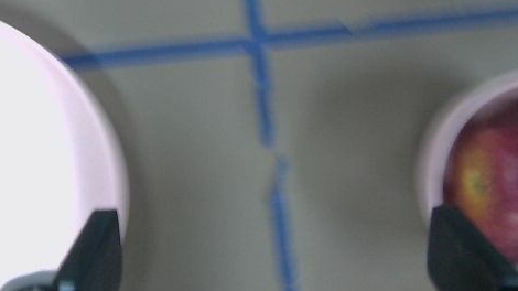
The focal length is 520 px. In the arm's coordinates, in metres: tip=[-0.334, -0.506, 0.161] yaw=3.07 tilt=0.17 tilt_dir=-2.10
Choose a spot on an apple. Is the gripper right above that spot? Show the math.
Apple: pixel (511, 178)
Spot straight below the gripper: (242, 143)
Gap right in the picture ~ 0.130 m
Gap up in the picture ~ -0.011 m
Picture right, in the arm's axes = (cos(yaw), sin(yaw)) = (cos(3.07), sin(3.07)) = (-0.997, 0.072)
Picture up, in the arm's axes = (-sin(yaw), cos(yaw)) = (-0.072, -0.997)
Move = gap right * picture right + gap up * picture up = 0.130 * (-0.997, 0.072) + (-0.011) * (-0.072, -0.997) = (-0.129, 0.020) m
New position = tip + move = (-0.334, -0.506) + (-0.129, 0.020) = (-0.463, -0.486) m
Distance to move = sqrt((-0.129)**2 + 0.020**2) = 0.131 m
Lined up (within 0.02 m)? 0.131 >= 0.02, so no
